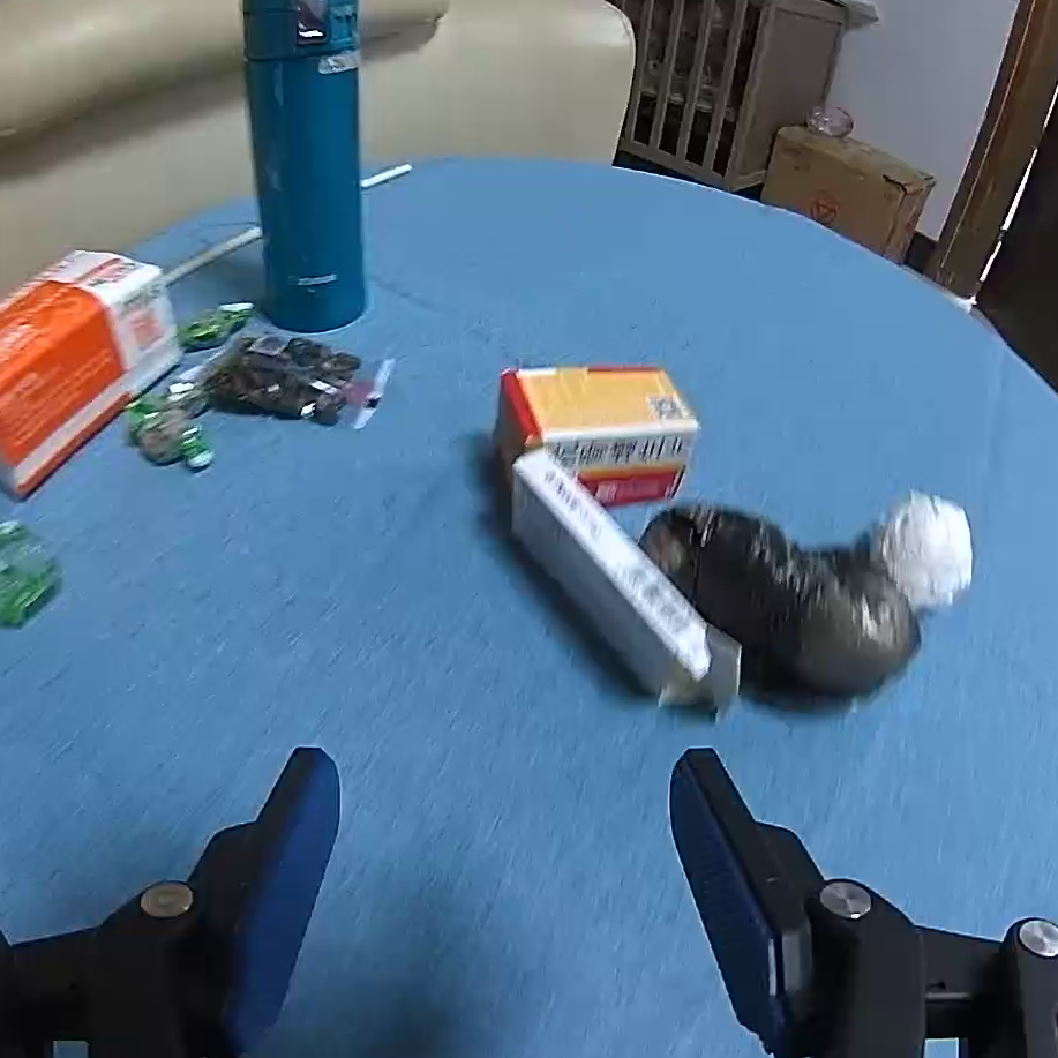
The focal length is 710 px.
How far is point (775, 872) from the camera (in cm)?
7.9
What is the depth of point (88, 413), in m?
0.322
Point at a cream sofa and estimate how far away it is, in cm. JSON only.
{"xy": [133, 45], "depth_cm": 35.7}
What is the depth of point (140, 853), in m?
0.213
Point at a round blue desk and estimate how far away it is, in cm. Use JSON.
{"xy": [502, 714], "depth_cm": 26.0}
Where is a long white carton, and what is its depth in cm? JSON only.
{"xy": [617, 587], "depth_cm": 24.7}
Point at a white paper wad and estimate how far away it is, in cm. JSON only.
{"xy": [929, 547], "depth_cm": 27.8}
